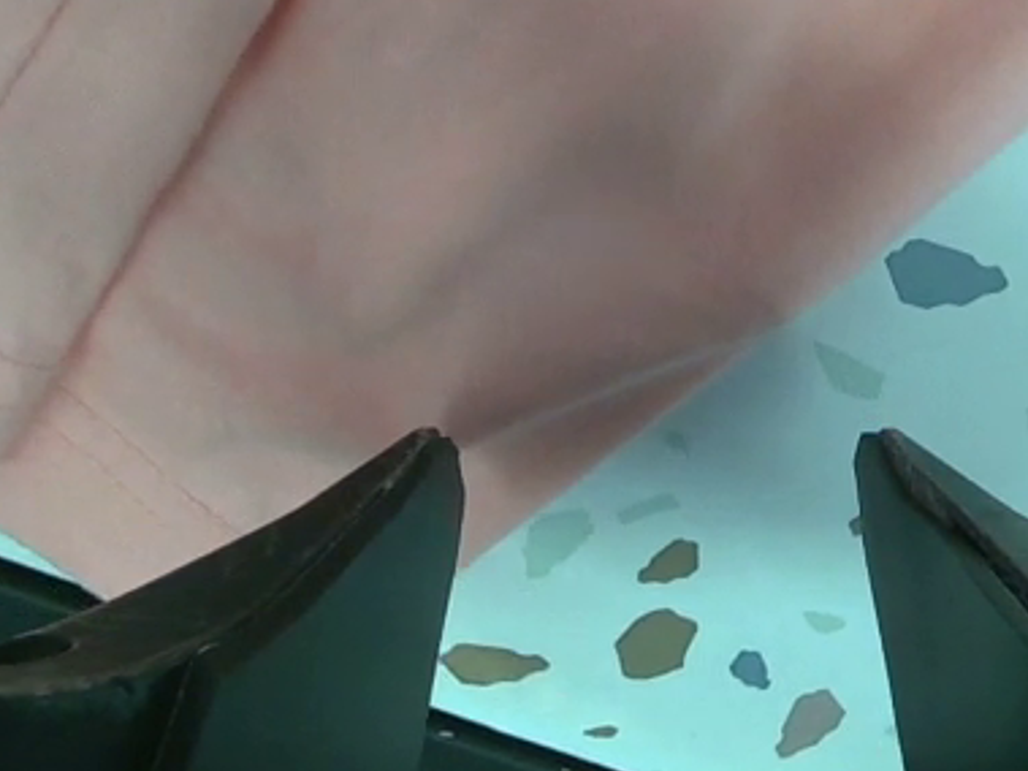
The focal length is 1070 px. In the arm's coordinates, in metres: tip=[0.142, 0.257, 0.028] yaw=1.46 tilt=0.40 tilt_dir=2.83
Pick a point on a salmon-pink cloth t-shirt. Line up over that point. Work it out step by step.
Salmon-pink cloth t-shirt: pixel (313, 55)
Where the gripper would land: (647, 400)
Offset right in the image ≈ -0.041 m
Offset up in the image ≈ 0.054 m
Image right, in the arm's axes = (cos(yaw), sin(yaw)) = (cos(1.46), sin(1.46)) = (0.111, 0.994)
Image up, in the arm's axes = (-sin(yaw), cos(yaw)) = (-0.994, 0.111)
Move = offset right * image right + offset up * image up = -0.041 * (0.111, 0.994) + 0.054 * (-0.994, 0.111) = (-0.058, -0.035) m
New position = tip + move = (0.142, 0.257) + (-0.058, -0.035) = (0.084, 0.222) m
Length of the move = sqrt((-0.058)^2 + (-0.035)^2) = 0.068 m
Lined up already (within 0.02 m)? 0.068 >= 0.02, so no
